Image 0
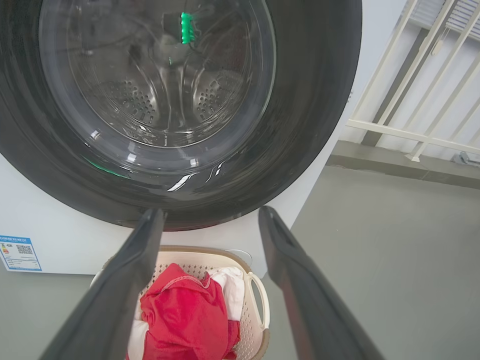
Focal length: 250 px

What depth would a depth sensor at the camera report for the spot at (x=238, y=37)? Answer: 32.2 centimetres.
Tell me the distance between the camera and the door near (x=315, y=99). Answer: 33.6 centimetres.
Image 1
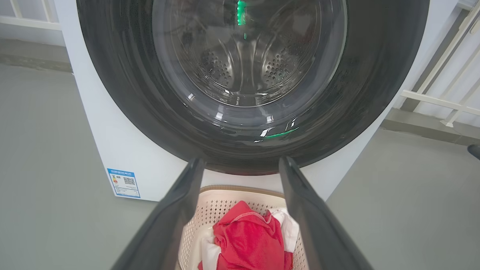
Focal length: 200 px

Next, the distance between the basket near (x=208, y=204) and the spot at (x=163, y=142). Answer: 22.6 centimetres.
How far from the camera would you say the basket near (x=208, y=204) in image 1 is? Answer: 51.8 centimetres.
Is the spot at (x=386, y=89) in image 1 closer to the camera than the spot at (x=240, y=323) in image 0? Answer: Yes.
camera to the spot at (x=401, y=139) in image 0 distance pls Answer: 153.7 centimetres.
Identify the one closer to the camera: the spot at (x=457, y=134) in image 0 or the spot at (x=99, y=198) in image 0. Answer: The spot at (x=99, y=198) in image 0.
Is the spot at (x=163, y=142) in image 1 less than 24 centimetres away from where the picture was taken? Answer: No.
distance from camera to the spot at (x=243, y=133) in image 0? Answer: 40.6 centimetres.
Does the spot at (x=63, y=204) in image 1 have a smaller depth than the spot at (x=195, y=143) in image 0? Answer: No.
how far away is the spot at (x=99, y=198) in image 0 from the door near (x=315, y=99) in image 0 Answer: 34.5 centimetres.
